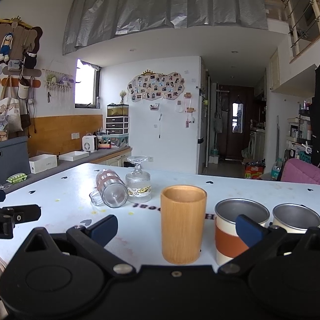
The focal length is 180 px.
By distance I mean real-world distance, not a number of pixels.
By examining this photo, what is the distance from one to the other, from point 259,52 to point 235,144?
2.806 meters

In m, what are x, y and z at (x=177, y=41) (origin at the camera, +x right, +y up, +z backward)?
(0.169, 1.441, -1.878)

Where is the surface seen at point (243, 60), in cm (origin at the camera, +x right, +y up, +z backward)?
(119.5, 151.0, -222.7)

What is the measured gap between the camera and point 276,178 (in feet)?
6.153

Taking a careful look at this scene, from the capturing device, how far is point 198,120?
254.8cm

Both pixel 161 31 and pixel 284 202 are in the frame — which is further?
pixel 161 31

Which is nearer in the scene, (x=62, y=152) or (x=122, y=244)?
(x=122, y=244)

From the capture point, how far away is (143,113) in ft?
9.179

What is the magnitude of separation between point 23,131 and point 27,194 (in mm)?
1618

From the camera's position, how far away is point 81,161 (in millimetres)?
1938

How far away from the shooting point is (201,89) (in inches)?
100.32

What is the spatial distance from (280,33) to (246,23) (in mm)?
353

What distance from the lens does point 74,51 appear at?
1910 millimetres

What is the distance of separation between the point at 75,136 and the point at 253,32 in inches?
103.10

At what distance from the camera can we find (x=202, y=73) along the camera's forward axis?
254.2cm

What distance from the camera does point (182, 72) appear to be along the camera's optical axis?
2483mm

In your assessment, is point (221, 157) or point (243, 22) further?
point (221, 157)
